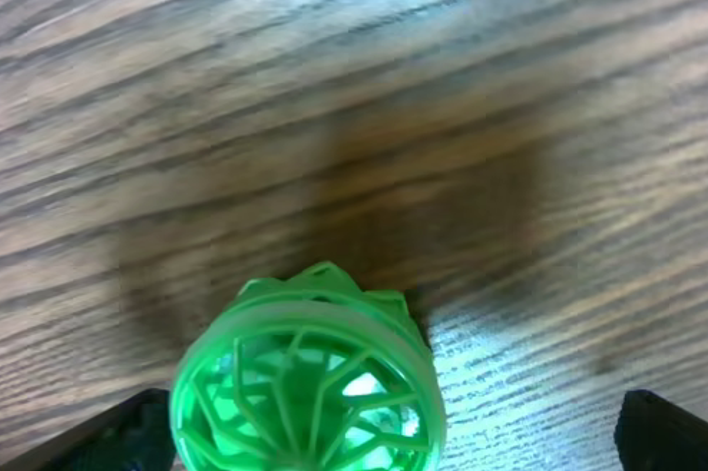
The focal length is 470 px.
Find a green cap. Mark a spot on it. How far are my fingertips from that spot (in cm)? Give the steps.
Where the fingertips would meet: at (389, 417), depth: about 9.5 cm
Green cap: at (310, 408), depth: about 7.8 cm
Ahead = object depth - fingertip depth = 7.8 - 9.5 = -1.7 cm
Right of the fingertips: about -1.3 cm
Down from the fingertips: about -0.8 cm
Distance = sqrt(ahead^2 + right^2 + down^2) = sqrt((-1.7)^2 + (-1.3)^2 + (-0.8)^2) = 2.3 cm
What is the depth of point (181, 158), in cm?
9.2
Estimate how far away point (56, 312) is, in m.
0.10
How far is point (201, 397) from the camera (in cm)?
8.0
